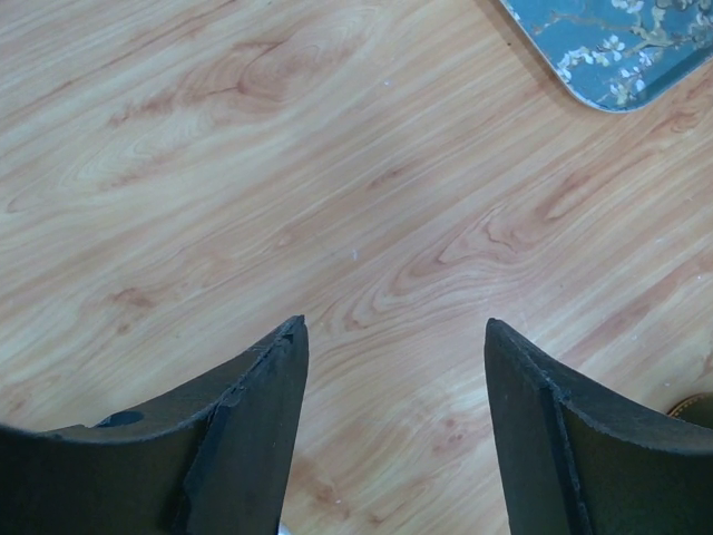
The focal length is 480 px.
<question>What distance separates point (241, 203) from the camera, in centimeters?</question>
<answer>33</answer>
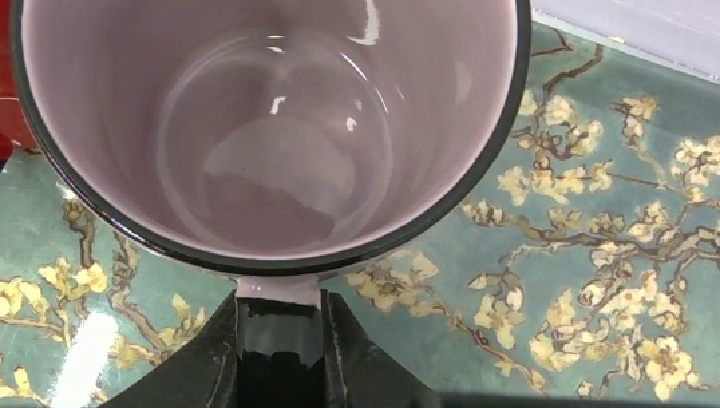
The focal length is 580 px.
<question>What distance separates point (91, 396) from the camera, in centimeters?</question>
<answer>16</answer>
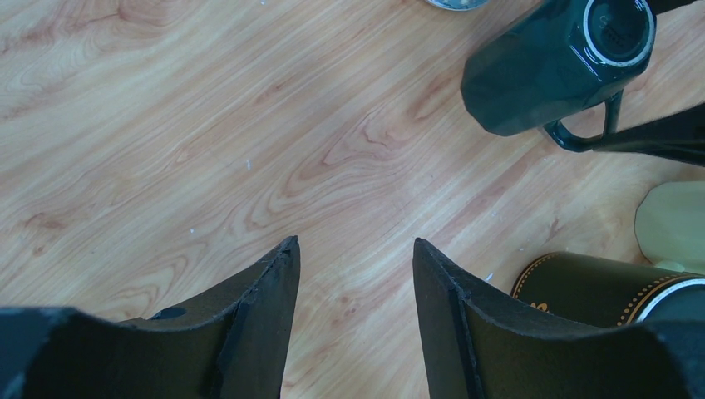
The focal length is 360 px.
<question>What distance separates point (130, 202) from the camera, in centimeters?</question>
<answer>26</answer>
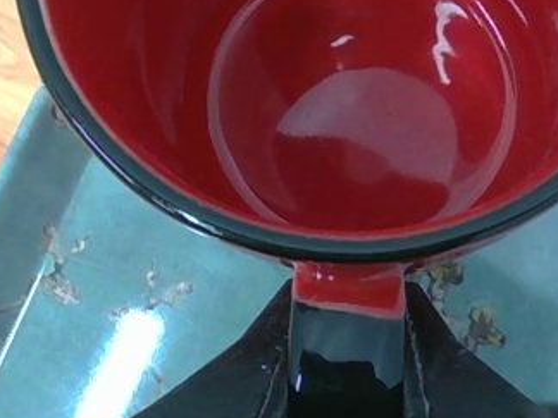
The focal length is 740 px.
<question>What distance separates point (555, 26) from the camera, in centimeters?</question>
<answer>12</answer>
